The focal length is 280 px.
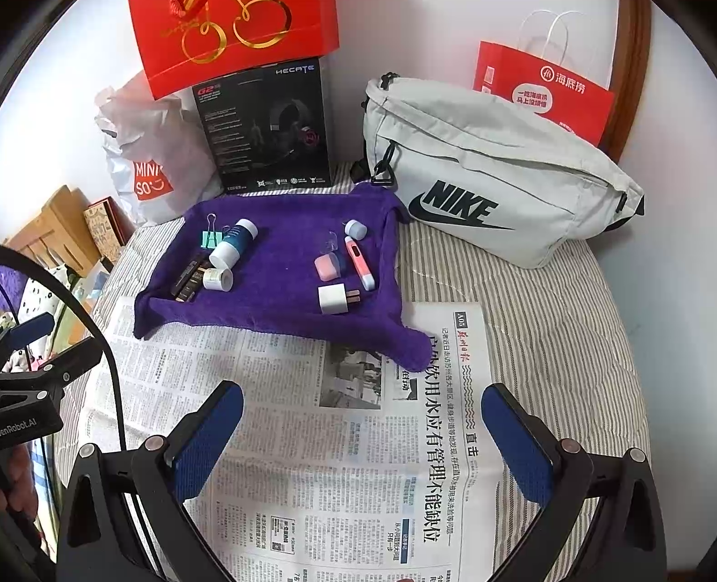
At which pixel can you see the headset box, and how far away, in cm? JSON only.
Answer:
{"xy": [265, 126], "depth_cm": 37.4}

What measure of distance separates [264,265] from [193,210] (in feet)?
0.62

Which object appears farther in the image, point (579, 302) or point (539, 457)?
point (579, 302)

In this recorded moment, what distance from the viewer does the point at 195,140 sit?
0.38 metres

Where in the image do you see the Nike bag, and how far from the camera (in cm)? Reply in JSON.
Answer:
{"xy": [493, 175], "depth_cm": 29.0}

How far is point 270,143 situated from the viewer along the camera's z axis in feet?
1.31

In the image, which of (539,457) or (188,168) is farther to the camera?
(188,168)

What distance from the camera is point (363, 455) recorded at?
0.22 m

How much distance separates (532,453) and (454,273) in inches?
12.02

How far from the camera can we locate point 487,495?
19.1cm

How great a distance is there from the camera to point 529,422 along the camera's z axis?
0.07m

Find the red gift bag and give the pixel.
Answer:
(234, 34)

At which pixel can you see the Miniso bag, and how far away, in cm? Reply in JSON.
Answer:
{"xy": [147, 166], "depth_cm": 33.5}

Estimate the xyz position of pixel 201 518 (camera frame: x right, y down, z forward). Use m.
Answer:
(-0.160, 0.226, 0.177)

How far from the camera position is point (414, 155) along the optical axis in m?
0.33

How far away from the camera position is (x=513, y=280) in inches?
13.36

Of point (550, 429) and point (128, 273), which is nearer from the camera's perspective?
point (550, 429)

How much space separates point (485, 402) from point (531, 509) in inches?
8.68

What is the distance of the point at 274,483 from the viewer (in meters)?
0.21

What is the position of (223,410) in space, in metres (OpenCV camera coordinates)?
(-0.050, 0.043, 0.087)

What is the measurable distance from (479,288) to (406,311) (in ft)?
0.34
